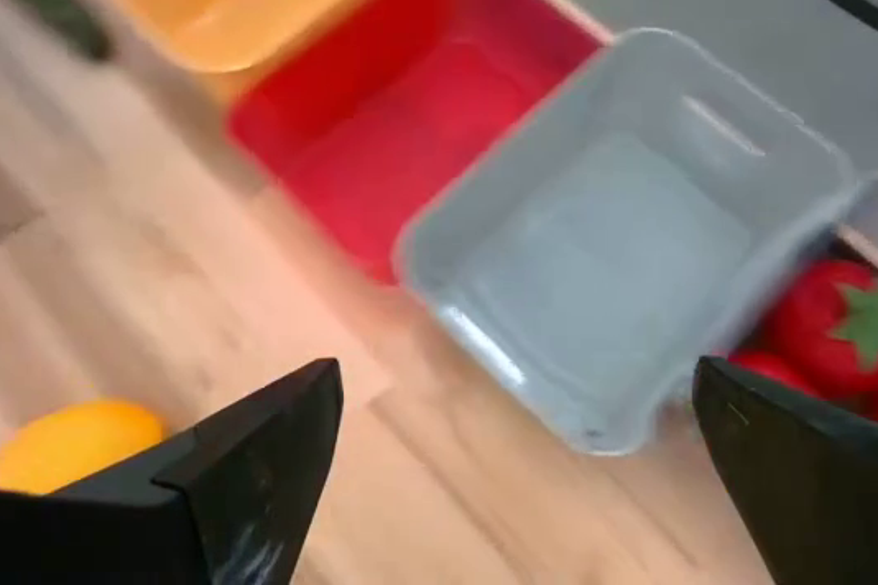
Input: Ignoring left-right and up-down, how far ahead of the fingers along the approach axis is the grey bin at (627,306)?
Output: 19.5cm
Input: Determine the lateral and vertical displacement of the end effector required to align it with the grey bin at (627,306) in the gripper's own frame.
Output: 8.2cm right and 6.2cm down
